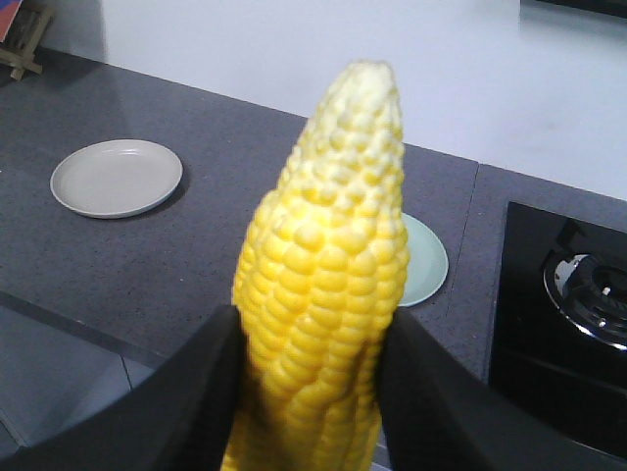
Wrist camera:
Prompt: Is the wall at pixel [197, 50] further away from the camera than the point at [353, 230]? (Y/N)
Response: Y

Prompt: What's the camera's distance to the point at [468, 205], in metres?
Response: 0.827 metres

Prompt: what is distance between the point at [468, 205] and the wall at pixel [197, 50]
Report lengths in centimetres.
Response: 63.6 centimetres

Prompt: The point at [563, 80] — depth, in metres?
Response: 0.788 metres

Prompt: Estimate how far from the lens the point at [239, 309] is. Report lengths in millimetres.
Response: 115 millimetres

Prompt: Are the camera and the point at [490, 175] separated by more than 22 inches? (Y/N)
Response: Y

